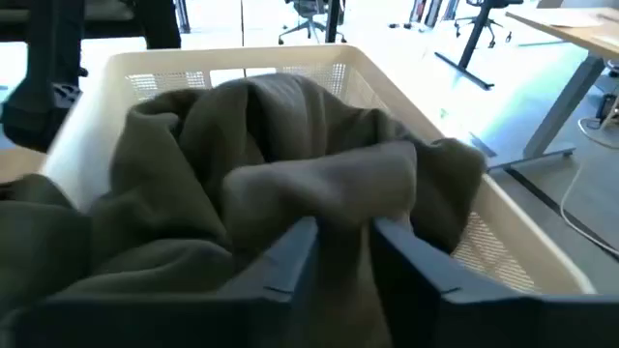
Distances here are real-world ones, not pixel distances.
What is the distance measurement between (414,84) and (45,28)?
2.958m

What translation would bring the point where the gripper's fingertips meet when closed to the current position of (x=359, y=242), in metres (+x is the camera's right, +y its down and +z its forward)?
(0.009, 0.010, 0.025)

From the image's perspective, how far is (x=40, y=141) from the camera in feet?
1.144

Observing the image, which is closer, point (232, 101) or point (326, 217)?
point (326, 217)

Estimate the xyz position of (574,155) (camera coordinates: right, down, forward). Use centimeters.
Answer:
(192.7, -14.6, 230.8)

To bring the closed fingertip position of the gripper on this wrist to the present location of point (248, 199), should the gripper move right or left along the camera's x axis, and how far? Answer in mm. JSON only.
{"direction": "left", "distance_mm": 39}

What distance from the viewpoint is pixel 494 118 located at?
2.554 m

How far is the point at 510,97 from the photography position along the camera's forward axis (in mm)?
2879

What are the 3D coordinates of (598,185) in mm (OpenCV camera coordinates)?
(1897, 69, 2079)

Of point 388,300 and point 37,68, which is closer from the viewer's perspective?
point 388,300

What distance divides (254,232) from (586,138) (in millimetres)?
3249

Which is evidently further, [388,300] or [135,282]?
[135,282]

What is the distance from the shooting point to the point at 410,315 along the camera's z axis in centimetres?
7.2

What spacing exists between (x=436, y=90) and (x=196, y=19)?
103.94 inches

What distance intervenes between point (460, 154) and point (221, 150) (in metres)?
0.156

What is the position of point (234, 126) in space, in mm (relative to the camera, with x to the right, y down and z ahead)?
(-49, -30, 193)

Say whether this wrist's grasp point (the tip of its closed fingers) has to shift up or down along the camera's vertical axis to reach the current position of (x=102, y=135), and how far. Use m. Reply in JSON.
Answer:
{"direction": "up", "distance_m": 0.052}

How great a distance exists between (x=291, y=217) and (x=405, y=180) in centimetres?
5.4

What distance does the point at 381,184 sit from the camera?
139 mm

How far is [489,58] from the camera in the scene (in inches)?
140.87

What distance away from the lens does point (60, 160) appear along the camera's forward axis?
0.206 metres

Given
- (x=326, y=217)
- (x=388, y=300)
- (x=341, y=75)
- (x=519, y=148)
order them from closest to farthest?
(x=388, y=300), (x=326, y=217), (x=341, y=75), (x=519, y=148)

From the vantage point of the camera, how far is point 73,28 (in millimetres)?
364

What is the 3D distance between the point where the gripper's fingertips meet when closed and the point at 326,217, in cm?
2.4

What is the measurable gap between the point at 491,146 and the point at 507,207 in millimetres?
2335

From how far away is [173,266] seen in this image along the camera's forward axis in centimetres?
15.5

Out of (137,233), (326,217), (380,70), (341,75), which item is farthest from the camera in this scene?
(341,75)
